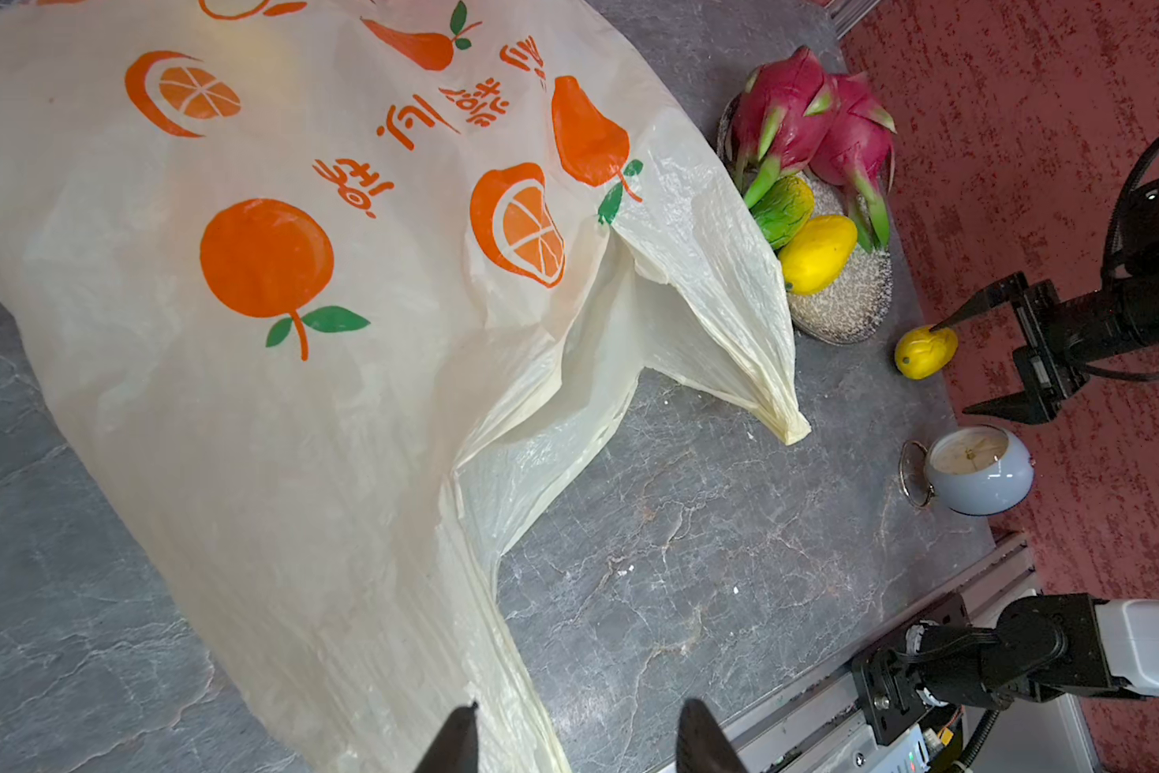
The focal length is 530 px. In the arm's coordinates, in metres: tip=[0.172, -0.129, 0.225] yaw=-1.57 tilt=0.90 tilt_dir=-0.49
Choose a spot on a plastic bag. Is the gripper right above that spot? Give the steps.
Plastic bag: at (344, 215)
Going straight down, the gripper lands at: (362, 642)
Gap right in the image ≈ -0.043 m
Gap up in the image ≈ 0.144 m
Image right, in the arm's axes = (cos(yaw), sin(yaw)) = (cos(-1.57), sin(-1.57)) = (0.001, -1.000)
Image up, in the arm's axes = (-sin(yaw), cos(yaw)) = (1.000, 0.001)
Move = gap right · image right + gap up · image up = -0.043 · (0.001, -1.000) + 0.144 · (1.000, 0.001) = (0.144, 0.043) m
Target = tip + move = (0.172, -0.129) + (0.144, 0.043) = (0.316, -0.086) m
Distance to move = √(0.144² + 0.043²) = 0.150 m
Lined up (within 0.02 m)? 0.150 ≥ 0.02, so no
